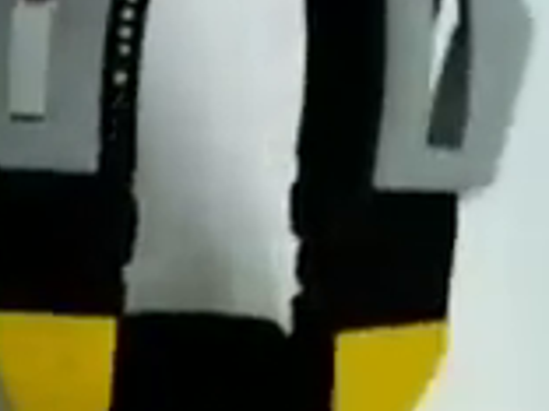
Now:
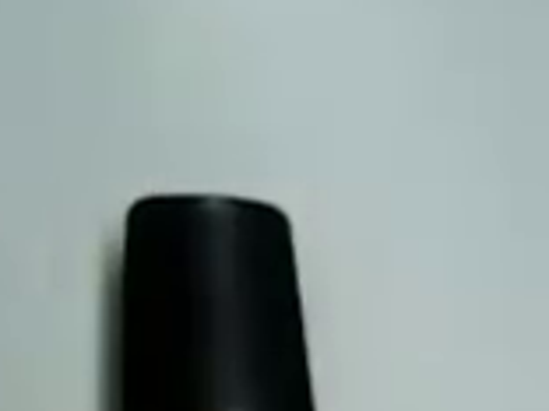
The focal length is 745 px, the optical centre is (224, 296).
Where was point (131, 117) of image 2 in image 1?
hidden
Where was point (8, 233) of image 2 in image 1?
hidden
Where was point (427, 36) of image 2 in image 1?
out of view
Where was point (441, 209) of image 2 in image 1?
out of view
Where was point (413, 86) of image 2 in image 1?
out of view
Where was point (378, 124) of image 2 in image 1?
out of view
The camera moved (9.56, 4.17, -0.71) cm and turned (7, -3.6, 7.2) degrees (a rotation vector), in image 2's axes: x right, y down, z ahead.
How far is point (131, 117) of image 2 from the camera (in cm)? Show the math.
Match in image 1: hidden, so can't triangulate
Estimated depth: about 20.3 cm
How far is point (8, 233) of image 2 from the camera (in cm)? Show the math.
Match in image 1: hidden, so can't triangulate
Estimated depth: about 18.0 cm
